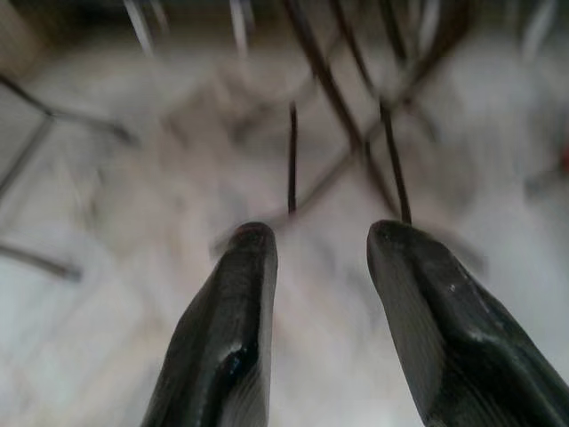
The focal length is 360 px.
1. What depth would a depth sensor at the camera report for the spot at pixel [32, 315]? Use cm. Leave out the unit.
81.6
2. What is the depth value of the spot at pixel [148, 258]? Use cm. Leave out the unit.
85.0
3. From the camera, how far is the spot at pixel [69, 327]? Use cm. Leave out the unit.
80.1
